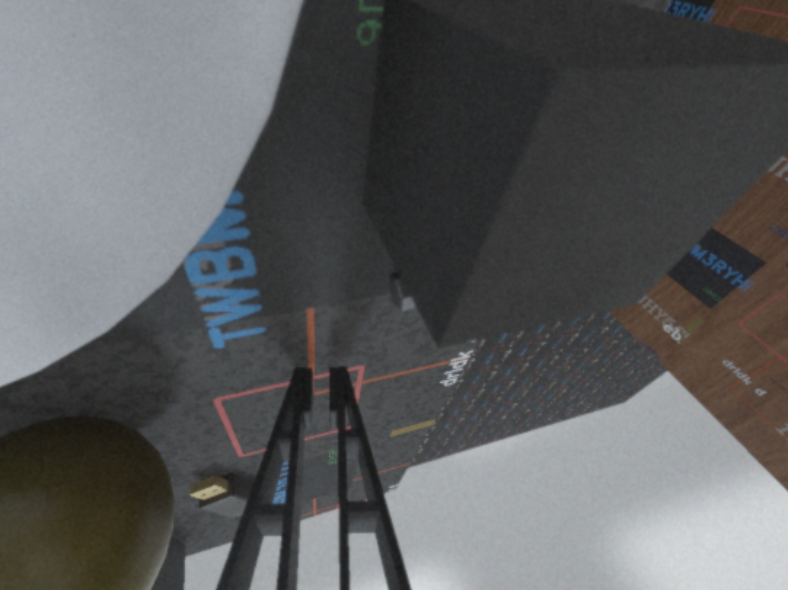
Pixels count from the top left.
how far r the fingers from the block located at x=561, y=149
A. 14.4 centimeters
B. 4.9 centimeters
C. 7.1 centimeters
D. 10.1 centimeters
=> D. 10.1 centimeters
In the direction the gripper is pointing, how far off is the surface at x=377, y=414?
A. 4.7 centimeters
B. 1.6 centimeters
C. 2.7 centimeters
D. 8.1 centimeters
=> B. 1.6 centimeters
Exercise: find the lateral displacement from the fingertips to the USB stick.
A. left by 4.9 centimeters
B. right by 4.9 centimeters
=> A. left by 4.9 centimeters
